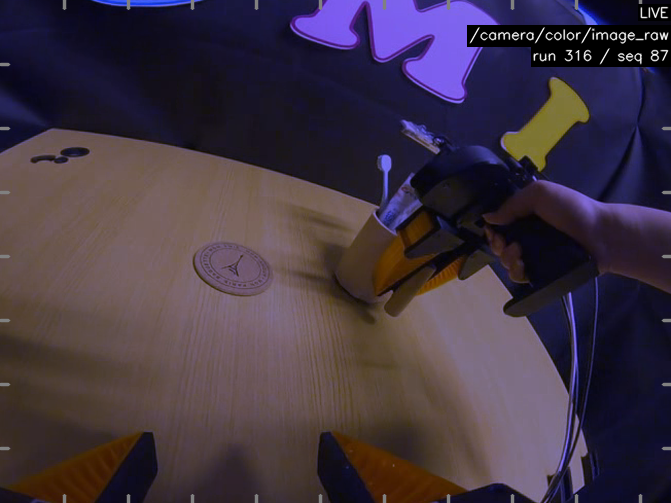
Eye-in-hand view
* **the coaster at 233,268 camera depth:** 34.3 centimetres.
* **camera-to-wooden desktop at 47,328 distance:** 17.3 centimetres.
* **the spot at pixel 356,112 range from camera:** 58.2 centimetres.
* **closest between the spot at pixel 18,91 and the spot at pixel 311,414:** The spot at pixel 311,414.
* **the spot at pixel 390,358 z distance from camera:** 33.6 centimetres.
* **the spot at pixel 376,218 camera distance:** 38.1 centimetres.
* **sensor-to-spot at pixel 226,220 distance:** 42.6 centimetres.
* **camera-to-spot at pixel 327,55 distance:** 48.8 centimetres.
